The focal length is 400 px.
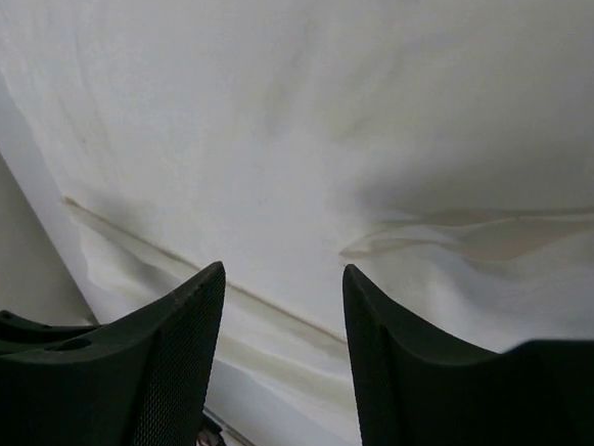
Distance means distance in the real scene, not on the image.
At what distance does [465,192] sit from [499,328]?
0.059m

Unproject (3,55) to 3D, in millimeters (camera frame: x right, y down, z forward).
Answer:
(-256, -146, 346)

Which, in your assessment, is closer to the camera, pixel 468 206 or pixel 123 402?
pixel 123 402

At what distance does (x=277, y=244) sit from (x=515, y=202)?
12.8 cm

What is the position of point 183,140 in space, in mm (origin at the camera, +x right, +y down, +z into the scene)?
(-65, -47, 230)

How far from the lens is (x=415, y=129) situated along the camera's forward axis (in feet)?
0.445

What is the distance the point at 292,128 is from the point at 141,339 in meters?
0.115

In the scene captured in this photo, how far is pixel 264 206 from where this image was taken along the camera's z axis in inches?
8.40

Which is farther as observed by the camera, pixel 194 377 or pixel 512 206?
pixel 512 206

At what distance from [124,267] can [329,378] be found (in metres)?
0.275

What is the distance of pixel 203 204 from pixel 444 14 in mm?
178

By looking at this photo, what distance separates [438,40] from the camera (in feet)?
0.383

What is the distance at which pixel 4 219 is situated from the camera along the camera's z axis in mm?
610

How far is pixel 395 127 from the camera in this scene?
14.0cm

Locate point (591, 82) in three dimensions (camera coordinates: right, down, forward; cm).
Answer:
(7.4, -3.5, 9.9)

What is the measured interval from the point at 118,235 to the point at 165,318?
33.5 cm

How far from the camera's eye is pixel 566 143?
0.357 feet

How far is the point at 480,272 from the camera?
0.148 metres

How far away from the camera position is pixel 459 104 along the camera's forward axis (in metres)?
0.122

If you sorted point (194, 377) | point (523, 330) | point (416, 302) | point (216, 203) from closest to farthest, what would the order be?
point (194, 377), point (523, 330), point (416, 302), point (216, 203)

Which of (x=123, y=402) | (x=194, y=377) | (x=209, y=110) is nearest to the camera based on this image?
(x=123, y=402)

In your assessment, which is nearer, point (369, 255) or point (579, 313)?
point (579, 313)

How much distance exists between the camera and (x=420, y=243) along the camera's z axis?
159 mm
